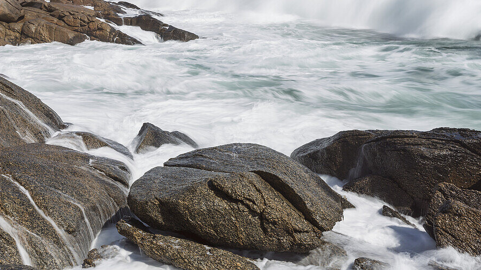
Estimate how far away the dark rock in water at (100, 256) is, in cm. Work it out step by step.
Edges: (82, 266), (117, 248)
Physical size ≈ 36.2 cm
Size in the image = √((117 − 82)² + (266 − 248)²) = 39 px
Focal length ≈ 440 px
Distance from the camera = focal length × physical size / size in the image = 440 × 36.2 / 39 = 408.4 cm
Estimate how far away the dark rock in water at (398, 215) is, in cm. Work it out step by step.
Edges: (381, 212), (414, 225)
Physical size ≈ 41.3 cm
Size in the image = √((414 − 381)² + (225 − 212)²) = 35 px
Distance from the camera = focal length × physical size / size in the image = 440 × 41.3 / 35 = 519.2 cm
